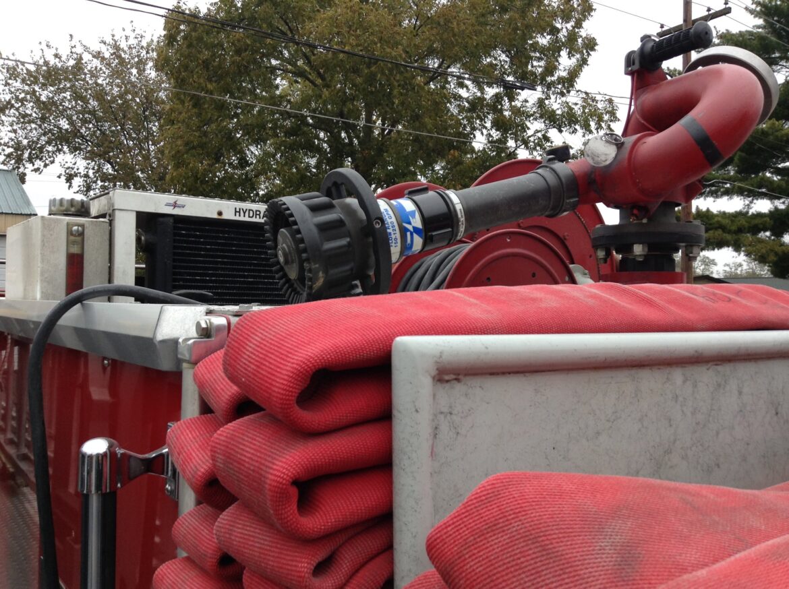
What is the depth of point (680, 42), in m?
1.259
